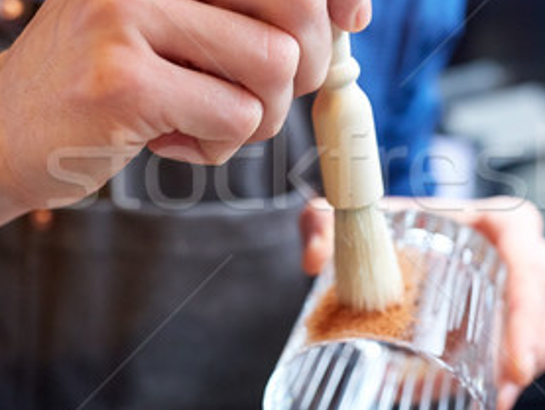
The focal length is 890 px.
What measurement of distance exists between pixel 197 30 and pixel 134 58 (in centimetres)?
2

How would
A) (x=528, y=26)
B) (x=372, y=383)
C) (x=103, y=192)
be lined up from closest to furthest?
(x=372, y=383) < (x=103, y=192) < (x=528, y=26)

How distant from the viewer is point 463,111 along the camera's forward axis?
1.29 metres

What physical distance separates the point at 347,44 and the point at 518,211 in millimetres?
166

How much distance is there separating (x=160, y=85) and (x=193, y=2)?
0.03 meters

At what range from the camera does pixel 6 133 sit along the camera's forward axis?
0.35 metres

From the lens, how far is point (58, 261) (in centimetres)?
60

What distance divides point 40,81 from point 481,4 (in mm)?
1117

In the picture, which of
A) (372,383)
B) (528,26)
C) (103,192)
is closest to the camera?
(372,383)

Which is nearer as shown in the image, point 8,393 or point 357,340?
point 357,340

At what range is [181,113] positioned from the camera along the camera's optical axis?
0.32 m

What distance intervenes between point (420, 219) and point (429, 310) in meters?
0.05

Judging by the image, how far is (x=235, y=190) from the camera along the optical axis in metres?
0.62

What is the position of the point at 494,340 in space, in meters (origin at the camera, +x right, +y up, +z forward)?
(0.10, -0.06, 0.38)

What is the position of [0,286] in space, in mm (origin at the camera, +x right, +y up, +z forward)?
(-178, -53, 600)

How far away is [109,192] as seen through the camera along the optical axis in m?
0.57

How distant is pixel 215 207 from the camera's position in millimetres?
613

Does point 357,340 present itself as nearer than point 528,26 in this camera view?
Yes

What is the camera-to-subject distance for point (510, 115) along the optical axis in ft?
4.23

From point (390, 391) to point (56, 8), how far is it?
9.5 inches

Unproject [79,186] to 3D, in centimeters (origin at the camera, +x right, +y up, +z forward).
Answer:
(-8, 1, 36)

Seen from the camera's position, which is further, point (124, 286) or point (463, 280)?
point (124, 286)

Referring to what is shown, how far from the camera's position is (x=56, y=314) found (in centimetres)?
60
